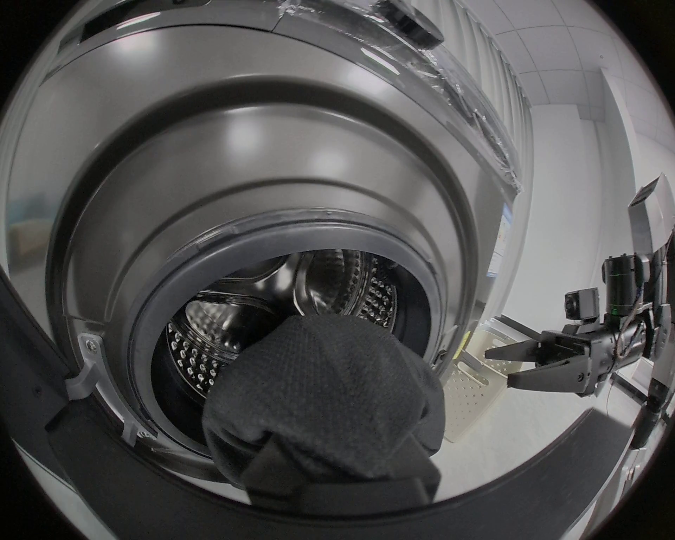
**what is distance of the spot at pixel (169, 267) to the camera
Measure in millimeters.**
Approximately 70 mm.

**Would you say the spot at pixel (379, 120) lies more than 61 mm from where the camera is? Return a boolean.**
True

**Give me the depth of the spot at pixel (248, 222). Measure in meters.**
Approximately 0.082 m.

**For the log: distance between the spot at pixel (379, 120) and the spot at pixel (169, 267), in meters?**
Approximately 0.142 m.

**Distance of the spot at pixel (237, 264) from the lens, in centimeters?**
Approximately 8.5 cm.

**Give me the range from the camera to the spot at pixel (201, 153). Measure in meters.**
Approximately 0.064 m.

